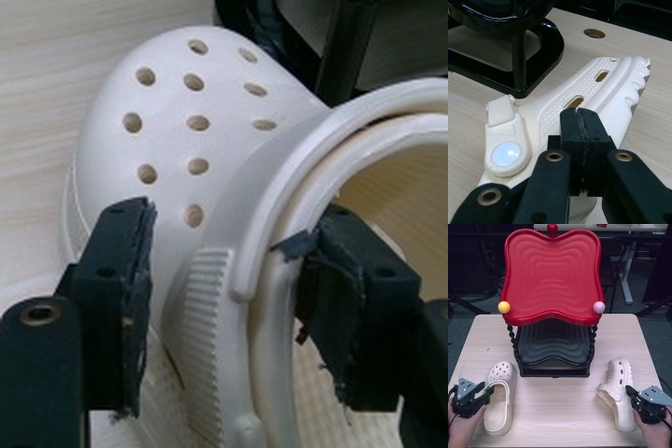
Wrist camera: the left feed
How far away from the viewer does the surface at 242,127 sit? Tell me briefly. Around 153 mm.
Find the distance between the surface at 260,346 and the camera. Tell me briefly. The camera is 93 mm from the surface at 260,346.
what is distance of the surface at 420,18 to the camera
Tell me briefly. The camera is 322 mm from the surface at 420,18.
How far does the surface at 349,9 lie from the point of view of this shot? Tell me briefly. The surface at 349,9 sits about 183 mm away.
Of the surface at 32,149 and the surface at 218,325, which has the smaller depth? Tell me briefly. The surface at 218,325, it seems.
